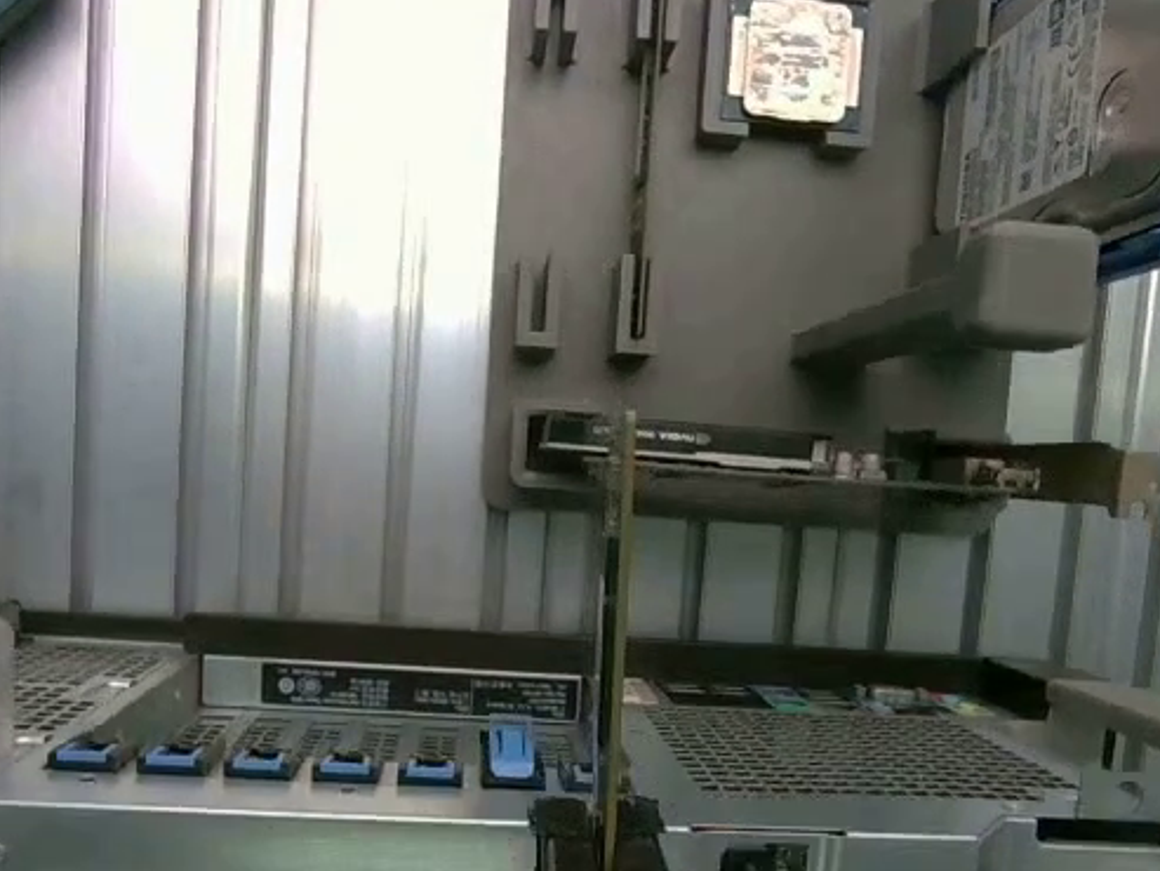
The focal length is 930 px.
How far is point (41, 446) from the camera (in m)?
0.345
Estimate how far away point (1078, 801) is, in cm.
24.0
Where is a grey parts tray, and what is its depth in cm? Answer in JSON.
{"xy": [784, 231], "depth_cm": 35.3}
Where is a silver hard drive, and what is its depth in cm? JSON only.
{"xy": [1097, 118], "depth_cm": 25.9}
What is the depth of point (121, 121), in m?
0.338
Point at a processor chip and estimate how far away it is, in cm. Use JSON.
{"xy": [805, 48], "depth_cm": 33.4}
